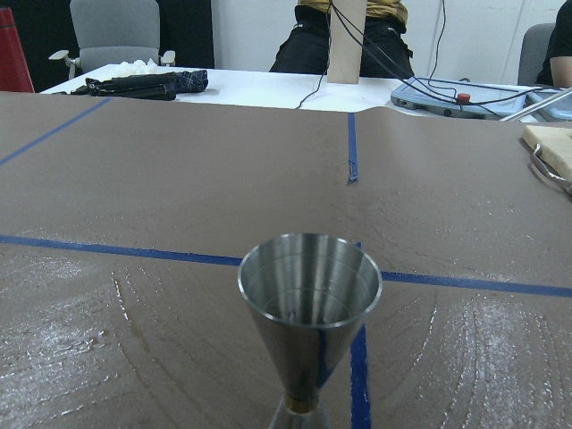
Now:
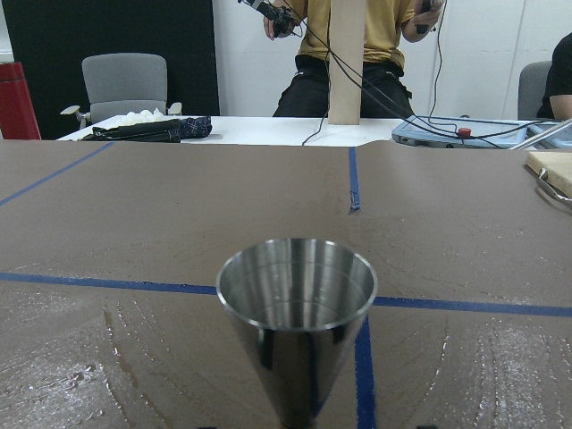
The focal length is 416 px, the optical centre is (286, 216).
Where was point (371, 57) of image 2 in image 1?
[373, 12]
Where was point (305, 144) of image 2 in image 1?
[303, 104]
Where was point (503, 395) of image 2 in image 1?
[483, 367]
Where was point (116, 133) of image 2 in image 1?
[110, 86]
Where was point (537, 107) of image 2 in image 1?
[538, 72]
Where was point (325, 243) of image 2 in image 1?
[337, 240]
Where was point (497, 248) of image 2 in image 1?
[487, 226]
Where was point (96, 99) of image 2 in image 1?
[86, 44]
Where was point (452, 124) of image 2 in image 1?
[452, 88]
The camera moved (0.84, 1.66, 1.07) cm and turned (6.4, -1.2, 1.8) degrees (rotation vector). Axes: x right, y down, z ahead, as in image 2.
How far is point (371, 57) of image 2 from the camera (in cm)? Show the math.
Match in image 1: (373, 12)
Lens distortion: small
Corrected for the turn = (373, 12) rotated by (-6.4, 1.2, -1.8) degrees = (372, 64)
Disparity in y = 64 - 57 = 7 px, too small to triangulate
Depth by eye ≈ 154.7 cm
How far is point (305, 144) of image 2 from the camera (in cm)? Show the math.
Match in image 1: (303, 104)
Lens distortion: small
Corrected for the turn = (303, 104) rotated by (-6.4, 1.2, -1.8) degrees = (309, 152)
Disparity in y = 152 - 144 = 8 px, too small to triangulate
Depth by eye ≈ 106.0 cm
